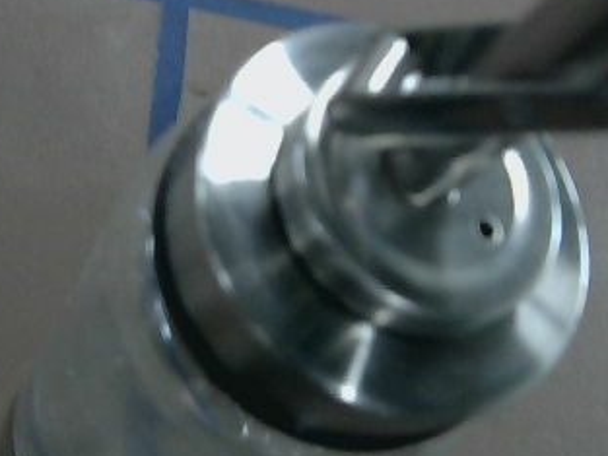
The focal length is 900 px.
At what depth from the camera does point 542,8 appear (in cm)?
8.2

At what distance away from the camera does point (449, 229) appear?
0.106 meters

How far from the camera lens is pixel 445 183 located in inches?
4.02

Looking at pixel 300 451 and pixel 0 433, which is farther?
pixel 0 433

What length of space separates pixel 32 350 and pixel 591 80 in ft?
0.661

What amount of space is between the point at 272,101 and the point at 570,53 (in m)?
0.041

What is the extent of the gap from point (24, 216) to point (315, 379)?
173 millimetres

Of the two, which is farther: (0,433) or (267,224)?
(0,433)

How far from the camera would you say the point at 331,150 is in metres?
0.102

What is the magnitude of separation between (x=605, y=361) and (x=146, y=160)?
0.559 ft

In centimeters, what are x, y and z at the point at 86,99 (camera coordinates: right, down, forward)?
(-6.8, -4.0, 27.6)

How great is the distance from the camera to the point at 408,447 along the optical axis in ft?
0.374

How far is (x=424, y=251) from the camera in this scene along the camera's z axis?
104 mm

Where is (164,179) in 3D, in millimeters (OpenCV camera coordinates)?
(-18, -6, 114)

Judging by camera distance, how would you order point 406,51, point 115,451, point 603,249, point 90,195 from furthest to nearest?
point 603,249 > point 90,195 > point 115,451 > point 406,51

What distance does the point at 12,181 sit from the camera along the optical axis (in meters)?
0.258

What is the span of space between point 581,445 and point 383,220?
231 mm

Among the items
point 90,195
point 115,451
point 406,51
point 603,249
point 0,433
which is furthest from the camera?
point 603,249

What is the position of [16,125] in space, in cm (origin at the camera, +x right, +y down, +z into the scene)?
(-8.7, -3.1, 26.5)

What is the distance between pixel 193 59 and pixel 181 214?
196mm

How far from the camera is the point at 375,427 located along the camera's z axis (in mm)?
109

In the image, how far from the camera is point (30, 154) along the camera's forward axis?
0.864 feet
